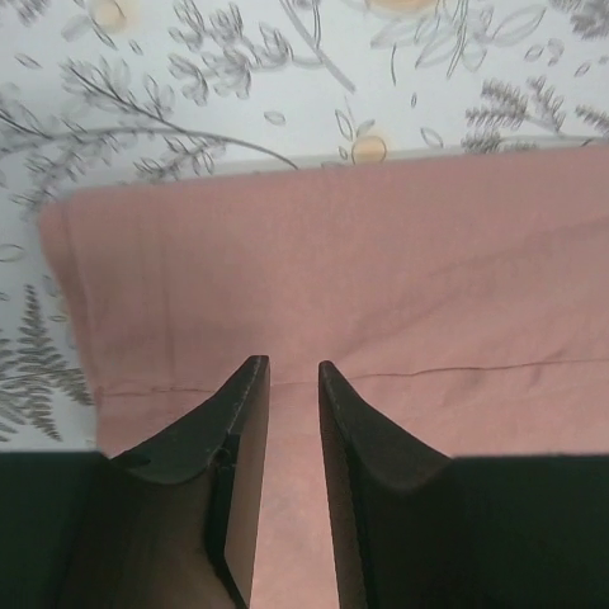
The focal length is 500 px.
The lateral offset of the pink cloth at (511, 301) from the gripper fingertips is 91 millimeters right.
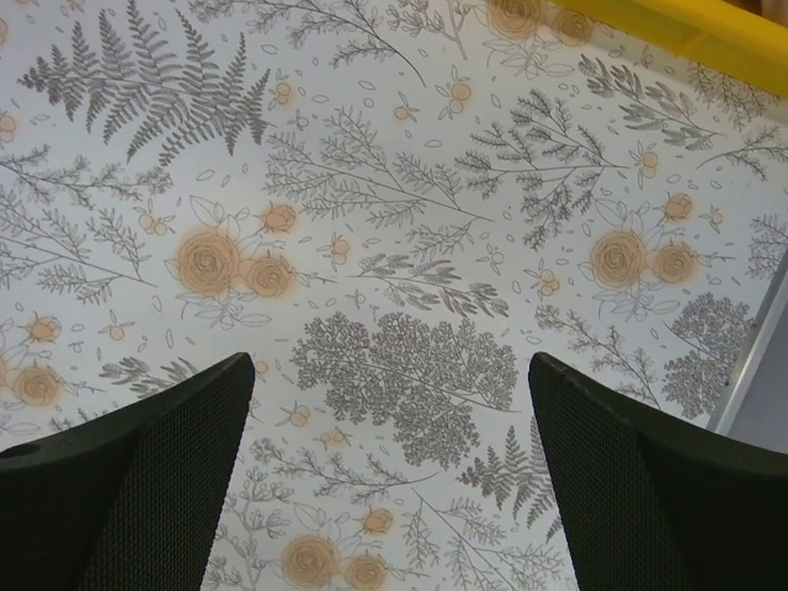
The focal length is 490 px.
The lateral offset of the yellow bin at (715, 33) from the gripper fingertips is 184 millimeters right.
